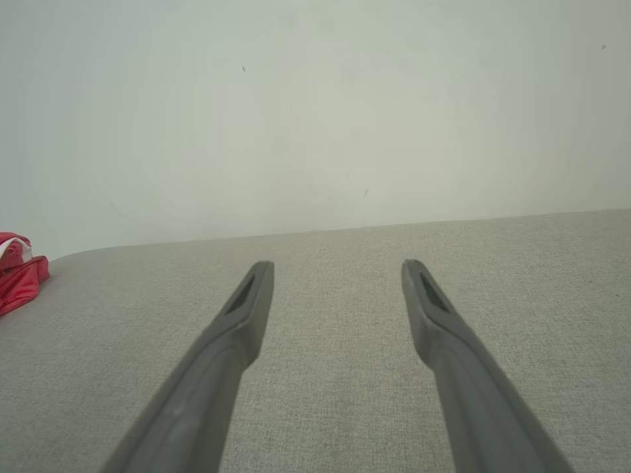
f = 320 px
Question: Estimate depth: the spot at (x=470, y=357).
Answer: 6.7 centimetres

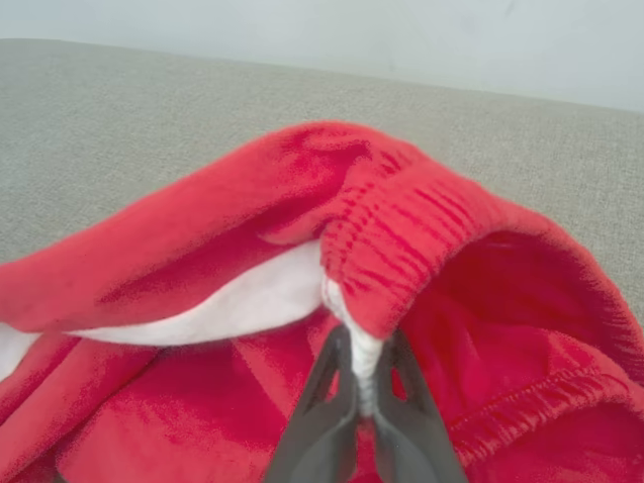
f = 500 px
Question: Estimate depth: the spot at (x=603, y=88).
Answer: 43.2 centimetres

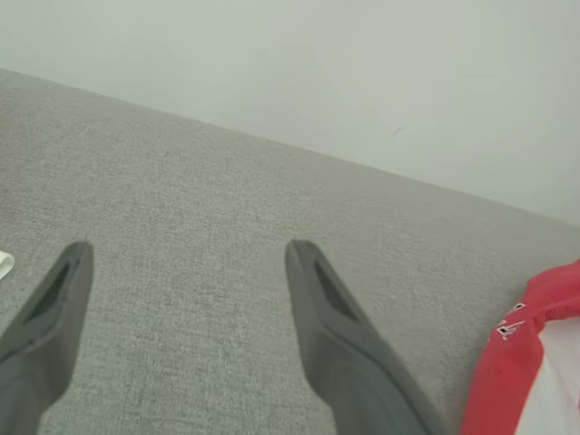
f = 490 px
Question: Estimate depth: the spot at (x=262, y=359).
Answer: 20.6 centimetres

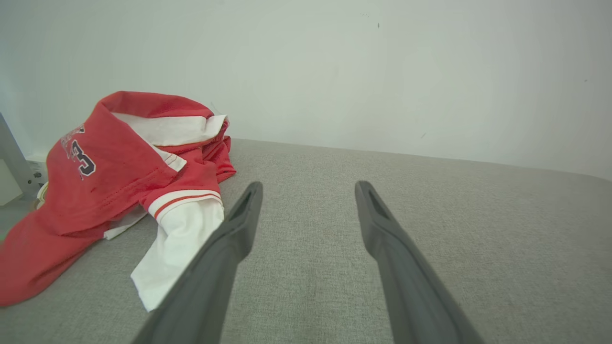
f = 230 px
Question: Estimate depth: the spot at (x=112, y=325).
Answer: 15.6 centimetres

